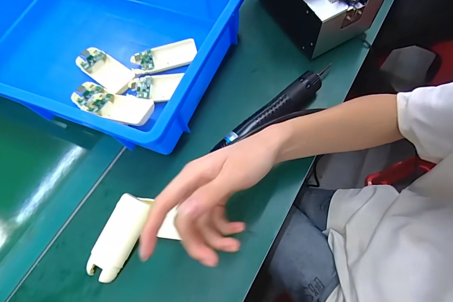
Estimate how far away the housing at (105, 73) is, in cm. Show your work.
Endpoints: (80, 54), (129, 87)
Physical size ≈ 9.3 cm
Size in the image = √((129 - 80)² + (87 - 54)²) = 59 px
Focal length ≈ 270 px
Distance = focal length · physical size / size in the image = 270 · 9.3 / 59 = 42.6 cm
